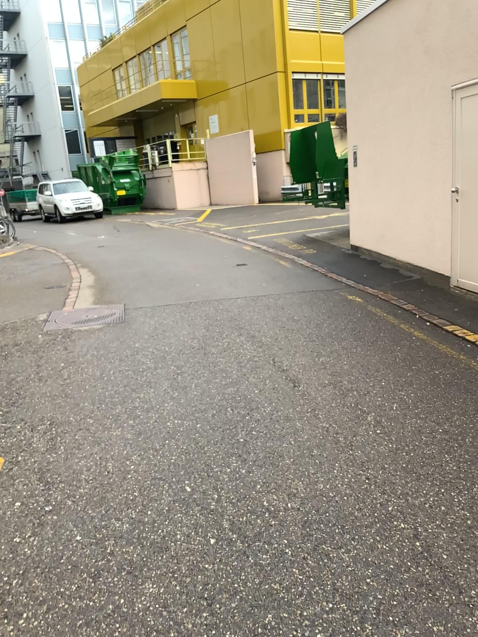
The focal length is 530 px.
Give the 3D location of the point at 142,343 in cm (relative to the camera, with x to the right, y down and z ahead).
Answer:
(-86, 29, 477)

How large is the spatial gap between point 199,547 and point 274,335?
274cm

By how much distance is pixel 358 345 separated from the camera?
14.7ft

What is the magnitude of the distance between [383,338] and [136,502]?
2.83 metres

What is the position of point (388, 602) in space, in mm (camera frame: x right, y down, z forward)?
(537, 1039, 1900)

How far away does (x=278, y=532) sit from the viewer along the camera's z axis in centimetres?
227

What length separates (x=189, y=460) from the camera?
2.87 m

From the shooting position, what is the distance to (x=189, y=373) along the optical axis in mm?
4066

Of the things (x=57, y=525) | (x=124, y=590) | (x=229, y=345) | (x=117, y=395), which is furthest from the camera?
(x=229, y=345)

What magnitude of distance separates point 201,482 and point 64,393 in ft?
5.28

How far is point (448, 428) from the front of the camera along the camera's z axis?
3070mm

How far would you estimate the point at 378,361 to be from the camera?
4.15 m

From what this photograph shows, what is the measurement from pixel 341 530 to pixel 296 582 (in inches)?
13.8

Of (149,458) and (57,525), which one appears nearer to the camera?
(57,525)

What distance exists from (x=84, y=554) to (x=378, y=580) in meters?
1.19

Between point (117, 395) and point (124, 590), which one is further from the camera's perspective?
point (117, 395)

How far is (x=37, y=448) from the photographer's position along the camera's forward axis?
308cm

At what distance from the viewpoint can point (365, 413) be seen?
3305 millimetres

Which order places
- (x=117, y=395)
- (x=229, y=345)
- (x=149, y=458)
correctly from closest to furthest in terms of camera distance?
(x=149, y=458) < (x=117, y=395) < (x=229, y=345)

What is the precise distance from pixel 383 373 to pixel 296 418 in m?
0.96

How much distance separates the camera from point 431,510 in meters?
2.37

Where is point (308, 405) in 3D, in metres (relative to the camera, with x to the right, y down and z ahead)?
(0.46, 0.61, 3.44)
